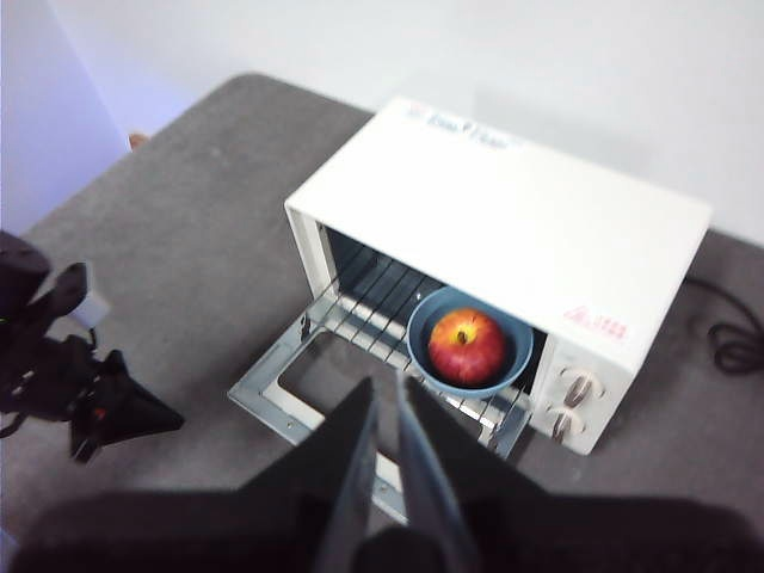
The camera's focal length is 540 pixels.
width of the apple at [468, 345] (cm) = 7.2
